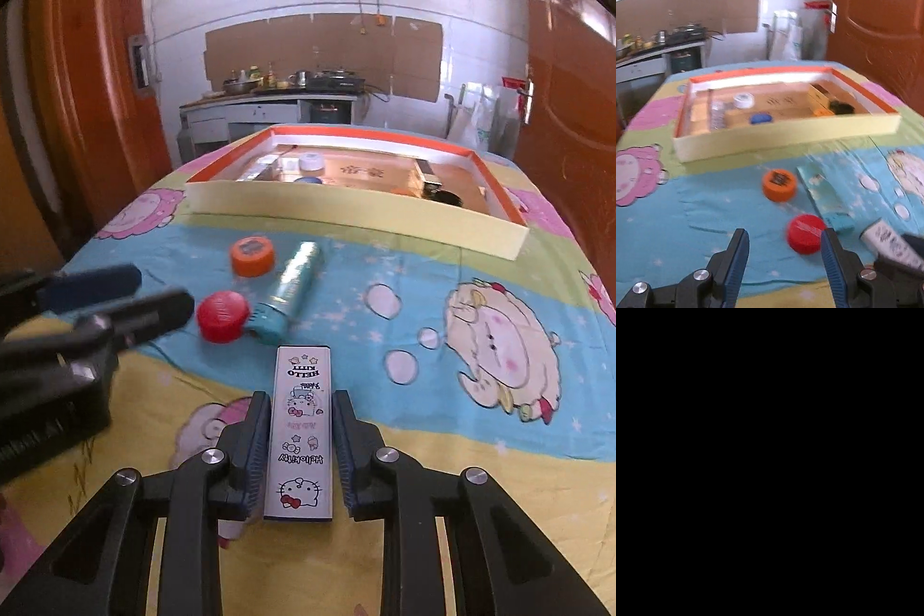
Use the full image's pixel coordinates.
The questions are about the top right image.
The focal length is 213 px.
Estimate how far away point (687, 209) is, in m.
0.169
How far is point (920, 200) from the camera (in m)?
0.192
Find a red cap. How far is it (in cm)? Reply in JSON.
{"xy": [805, 237], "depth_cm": 14.6}
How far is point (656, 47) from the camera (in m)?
1.197
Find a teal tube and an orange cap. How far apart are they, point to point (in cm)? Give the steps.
Teal tube: at (825, 201), depth: about 18.4 cm
Orange cap: at (779, 184), depth: about 18.3 cm
Gap in the image plane: about 4.3 cm
Depth gap = 18.4 - 18.3 = 0.1 cm
Total distance = sqrt(gap in the image plane^2 + depth gap^2) = sqrt(4.3^2 + 0.1^2) = 4.3 cm
